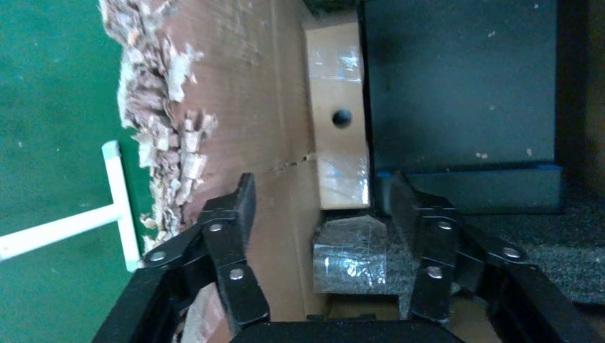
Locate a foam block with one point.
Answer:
[349,257]

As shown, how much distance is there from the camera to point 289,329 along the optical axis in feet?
0.237
